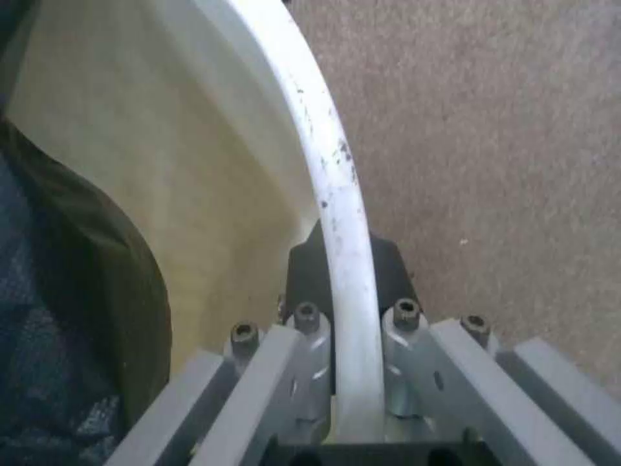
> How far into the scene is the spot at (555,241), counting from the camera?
About 288 mm.
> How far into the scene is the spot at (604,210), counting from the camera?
About 280 mm.
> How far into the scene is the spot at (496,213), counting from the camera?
About 307 mm.
